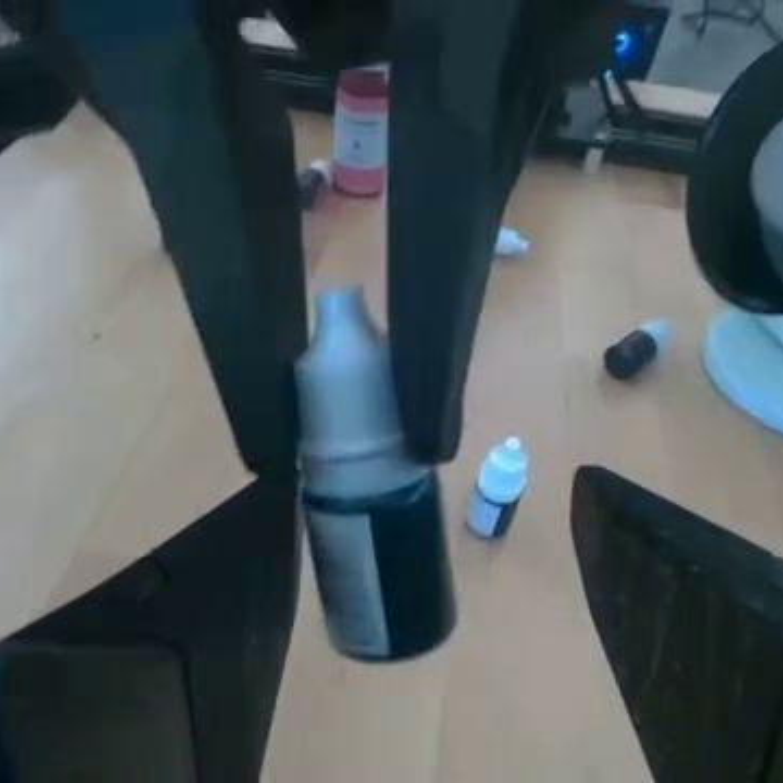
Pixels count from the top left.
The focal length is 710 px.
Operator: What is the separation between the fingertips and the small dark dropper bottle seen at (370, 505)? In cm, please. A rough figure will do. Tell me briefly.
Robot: roughly 2 cm
